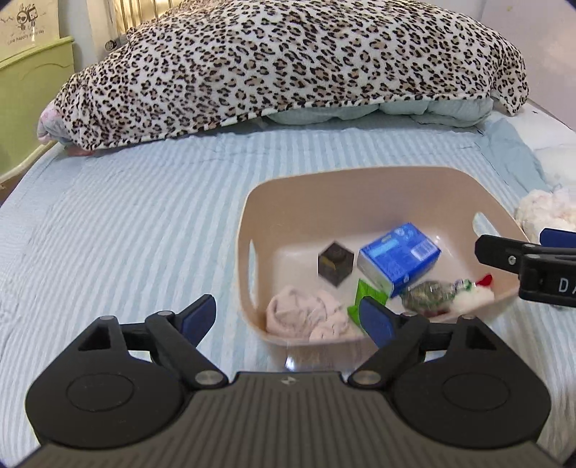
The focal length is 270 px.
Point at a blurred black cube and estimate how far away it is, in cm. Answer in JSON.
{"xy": [336, 264], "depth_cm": 31.1}
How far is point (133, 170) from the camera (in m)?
0.549
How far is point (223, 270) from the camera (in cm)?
34.6
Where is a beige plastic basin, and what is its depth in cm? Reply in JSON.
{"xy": [324, 187], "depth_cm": 32.1}
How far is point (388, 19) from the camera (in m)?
0.453
